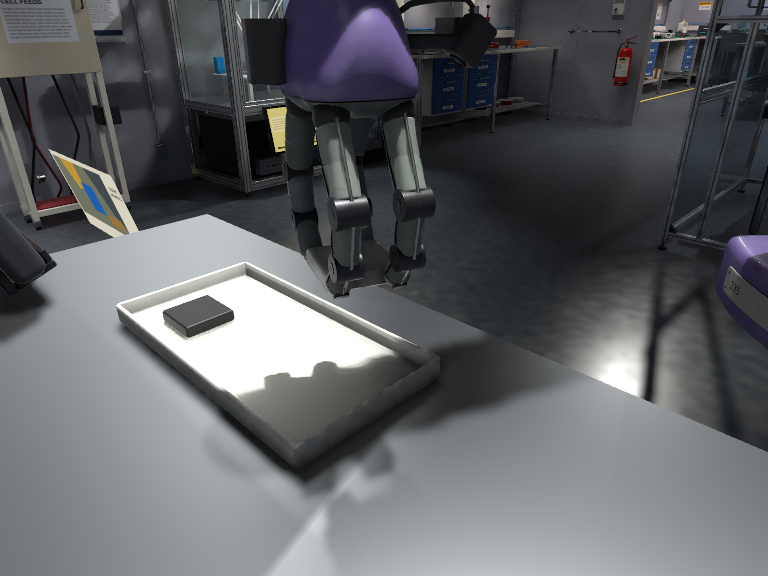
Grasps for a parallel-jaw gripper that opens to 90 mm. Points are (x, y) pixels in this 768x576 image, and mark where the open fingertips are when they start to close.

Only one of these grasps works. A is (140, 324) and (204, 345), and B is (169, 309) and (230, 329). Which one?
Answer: B

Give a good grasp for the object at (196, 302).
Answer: [[159, 328], [238, 311]]

